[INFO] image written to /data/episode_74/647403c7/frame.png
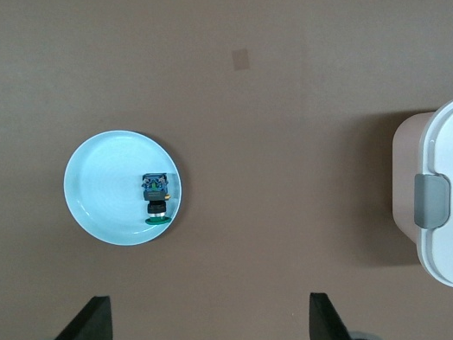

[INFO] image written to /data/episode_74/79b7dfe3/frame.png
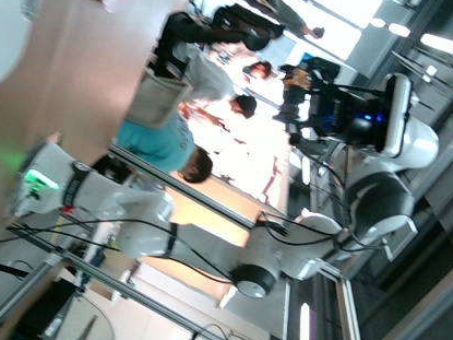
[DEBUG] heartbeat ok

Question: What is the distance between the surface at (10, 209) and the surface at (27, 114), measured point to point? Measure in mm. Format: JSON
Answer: {"result_mm": 297}

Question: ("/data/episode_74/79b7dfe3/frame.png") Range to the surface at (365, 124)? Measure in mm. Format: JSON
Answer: {"result_mm": 710}

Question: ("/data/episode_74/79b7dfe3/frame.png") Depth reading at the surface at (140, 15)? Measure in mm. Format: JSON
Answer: {"result_mm": 1323}

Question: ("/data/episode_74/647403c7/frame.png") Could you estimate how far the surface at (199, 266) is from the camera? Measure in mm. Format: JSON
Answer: {"result_mm": 560}

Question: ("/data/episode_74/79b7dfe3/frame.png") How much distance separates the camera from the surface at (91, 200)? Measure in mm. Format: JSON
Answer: {"result_mm": 1074}

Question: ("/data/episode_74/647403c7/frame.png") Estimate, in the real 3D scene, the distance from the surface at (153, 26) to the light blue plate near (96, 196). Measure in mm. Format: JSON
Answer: {"result_mm": 278}

